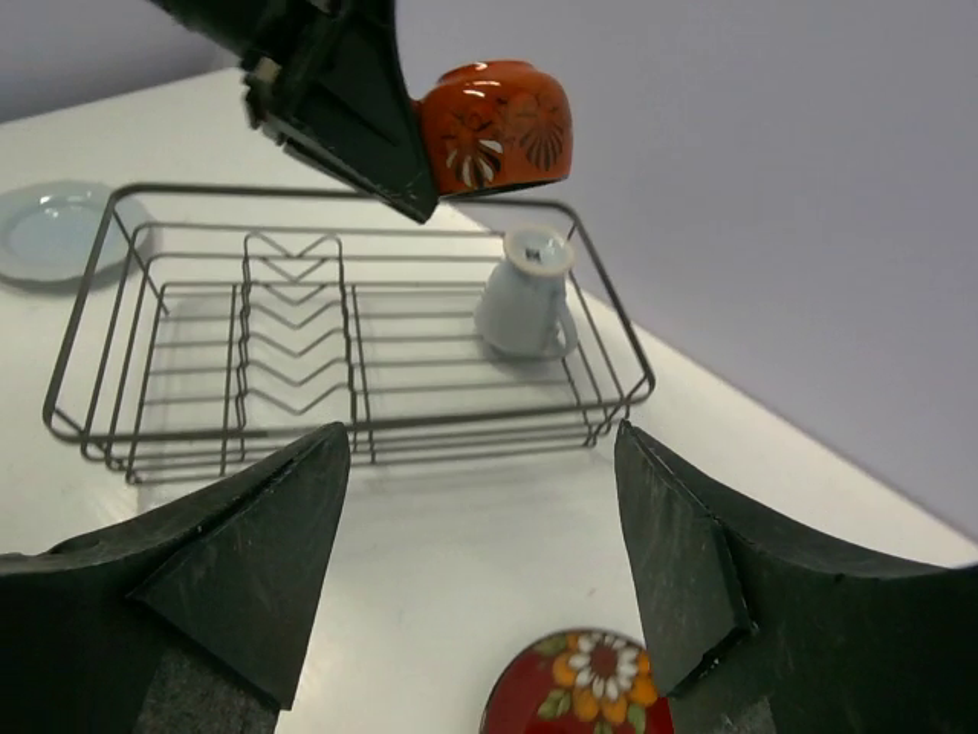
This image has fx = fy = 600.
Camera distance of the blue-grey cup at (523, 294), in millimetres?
Looks like 536 mm.
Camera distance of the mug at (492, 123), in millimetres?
Looks like 277 mm.
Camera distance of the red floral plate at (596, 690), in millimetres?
Looks like 408 mm.
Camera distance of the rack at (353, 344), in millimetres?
Looks like 568 mm.
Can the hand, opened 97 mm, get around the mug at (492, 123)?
yep
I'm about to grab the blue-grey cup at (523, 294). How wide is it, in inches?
My estimate is 3 in.
